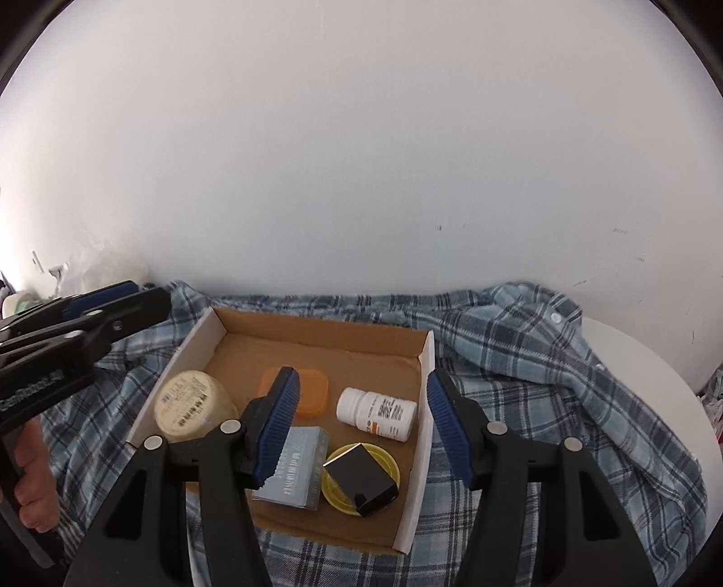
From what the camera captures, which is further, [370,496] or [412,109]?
[412,109]

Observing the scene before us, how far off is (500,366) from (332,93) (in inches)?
11.29

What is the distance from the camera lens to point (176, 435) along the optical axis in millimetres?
161

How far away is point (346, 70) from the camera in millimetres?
181

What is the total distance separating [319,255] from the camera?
31.7 cm

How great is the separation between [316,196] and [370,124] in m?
0.093

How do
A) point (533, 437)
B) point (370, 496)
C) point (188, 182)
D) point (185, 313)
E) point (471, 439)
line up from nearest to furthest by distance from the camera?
point (471, 439) → point (370, 496) → point (533, 437) → point (188, 182) → point (185, 313)

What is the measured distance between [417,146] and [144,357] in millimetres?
393

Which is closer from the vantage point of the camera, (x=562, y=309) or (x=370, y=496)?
(x=370, y=496)

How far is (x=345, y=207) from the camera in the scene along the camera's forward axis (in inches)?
10.82

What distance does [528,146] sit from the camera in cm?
20.2

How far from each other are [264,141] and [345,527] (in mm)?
344

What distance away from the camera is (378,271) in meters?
0.321

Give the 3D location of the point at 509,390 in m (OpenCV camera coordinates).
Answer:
(0.131, 0.079, 0.213)

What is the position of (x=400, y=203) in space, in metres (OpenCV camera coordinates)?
(0.039, -0.098, 0.265)

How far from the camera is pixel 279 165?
0.818 ft

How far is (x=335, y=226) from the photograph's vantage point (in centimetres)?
29.1

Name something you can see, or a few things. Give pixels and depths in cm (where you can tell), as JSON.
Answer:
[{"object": "plaid shirt", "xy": [542, 361], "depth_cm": 19.0}, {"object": "black cube", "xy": [361, 478], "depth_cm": 14.8}, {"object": "white table", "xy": [641, 361]}]
